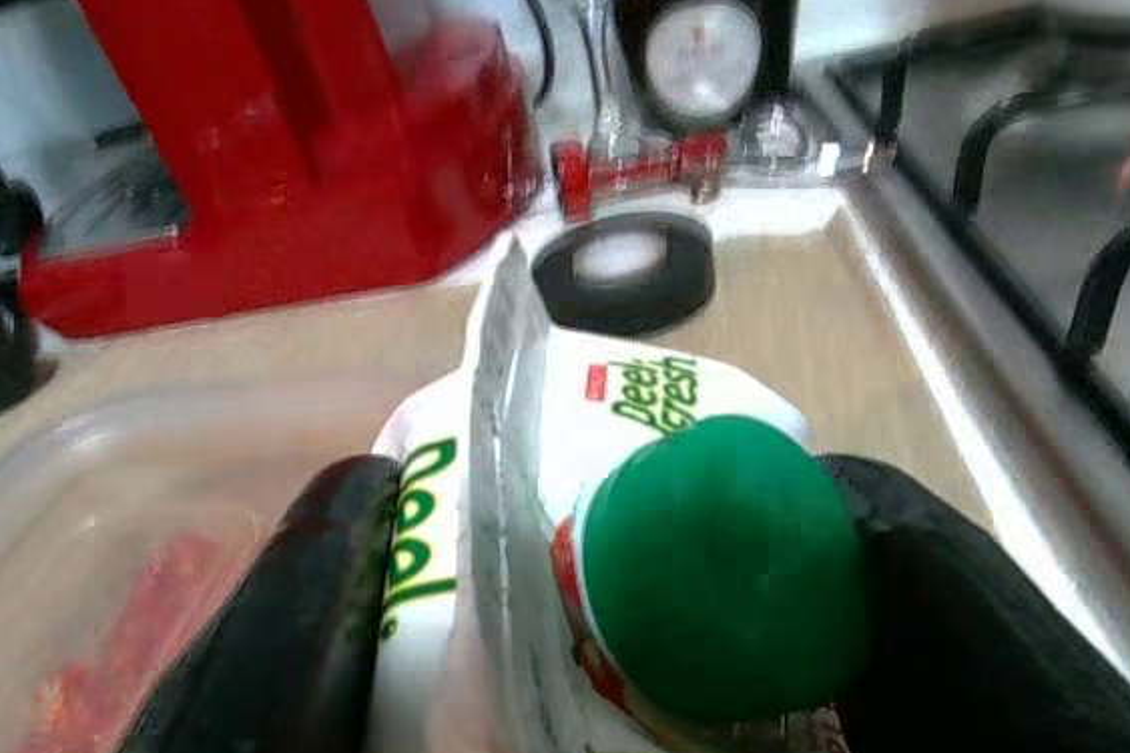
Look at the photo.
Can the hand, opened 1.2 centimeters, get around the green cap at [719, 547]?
No
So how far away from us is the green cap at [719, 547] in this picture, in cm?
7.0
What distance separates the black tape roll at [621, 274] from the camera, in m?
0.311
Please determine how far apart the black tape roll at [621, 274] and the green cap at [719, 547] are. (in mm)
252
